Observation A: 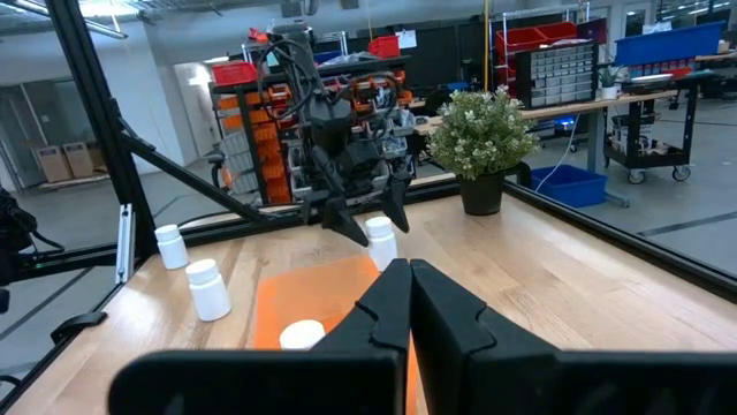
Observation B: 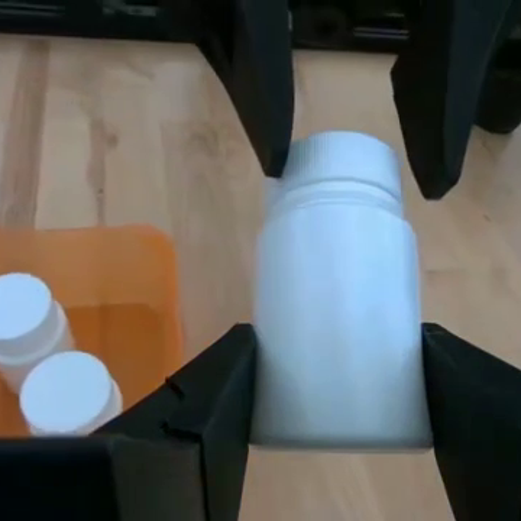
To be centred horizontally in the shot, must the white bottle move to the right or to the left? Left.
